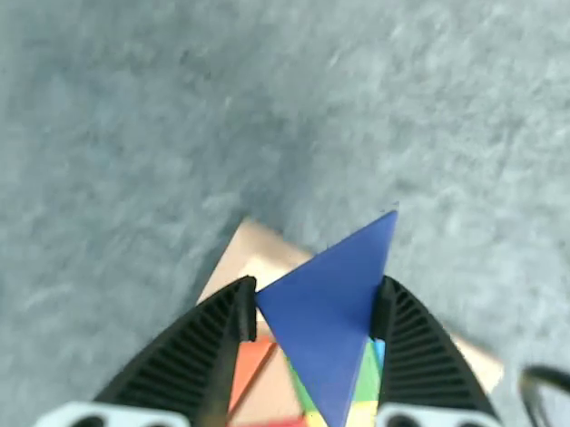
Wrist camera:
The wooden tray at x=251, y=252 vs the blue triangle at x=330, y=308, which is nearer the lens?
the blue triangle
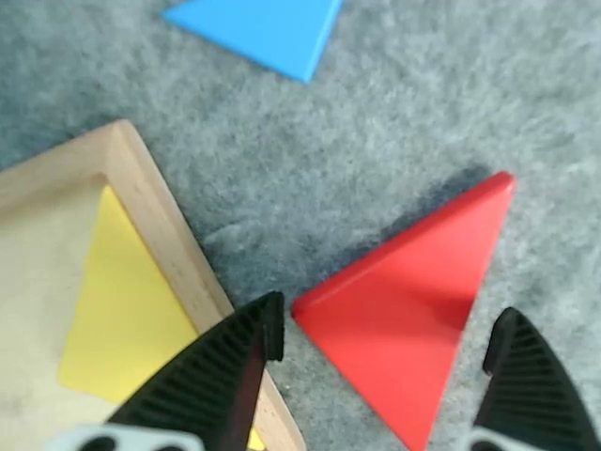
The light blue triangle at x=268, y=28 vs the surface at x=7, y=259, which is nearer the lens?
the light blue triangle at x=268, y=28
